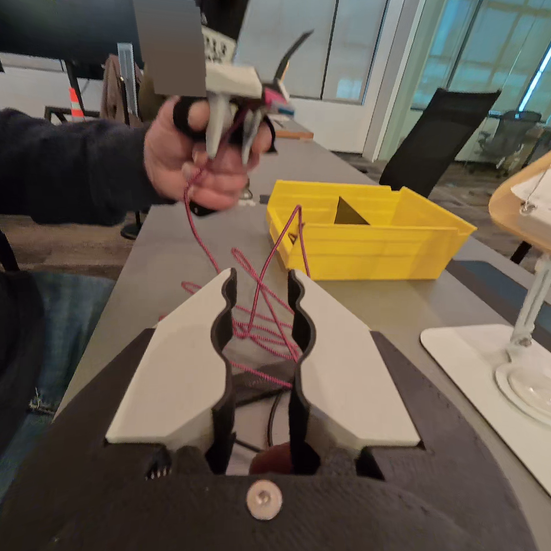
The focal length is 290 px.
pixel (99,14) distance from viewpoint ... 2.876 m
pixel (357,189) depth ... 0.616 m
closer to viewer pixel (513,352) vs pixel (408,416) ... Pixel (408,416)
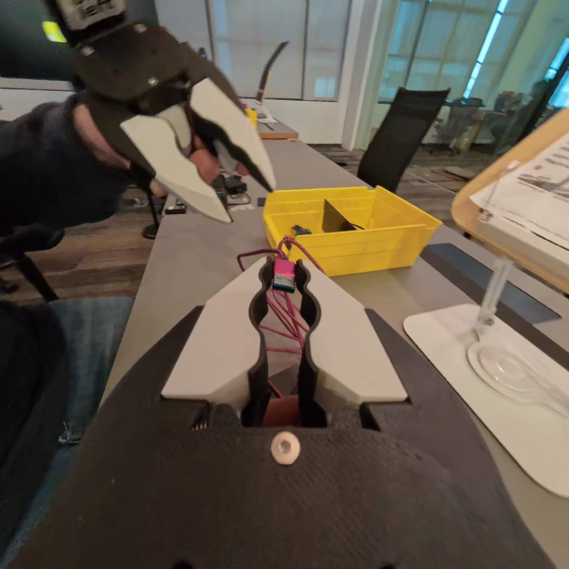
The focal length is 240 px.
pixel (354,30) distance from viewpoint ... 3.998 m
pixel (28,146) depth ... 0.243 m
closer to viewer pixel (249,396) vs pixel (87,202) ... Pixel (249,396)
